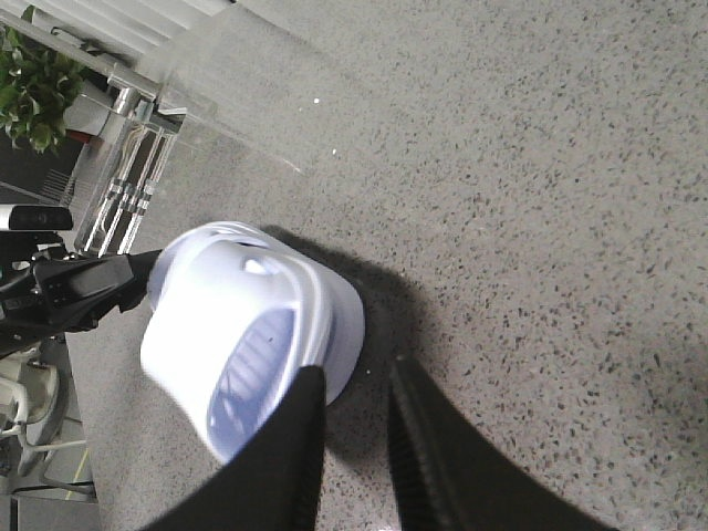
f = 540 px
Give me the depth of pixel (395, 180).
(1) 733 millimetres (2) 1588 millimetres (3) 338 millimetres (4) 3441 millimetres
(3) 338 millimetres
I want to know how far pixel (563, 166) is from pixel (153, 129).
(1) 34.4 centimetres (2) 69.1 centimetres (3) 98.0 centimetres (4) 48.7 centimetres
(3) 98.0 centimetres
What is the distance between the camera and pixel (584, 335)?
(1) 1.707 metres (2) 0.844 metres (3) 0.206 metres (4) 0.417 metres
(3) 0.206 metres
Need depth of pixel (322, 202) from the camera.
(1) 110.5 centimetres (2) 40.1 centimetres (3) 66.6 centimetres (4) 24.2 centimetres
(2) 40.1 centimetres
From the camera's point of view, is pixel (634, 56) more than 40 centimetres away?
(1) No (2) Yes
(1) No
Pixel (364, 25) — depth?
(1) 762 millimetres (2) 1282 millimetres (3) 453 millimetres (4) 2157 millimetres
(3) 453 millimetres
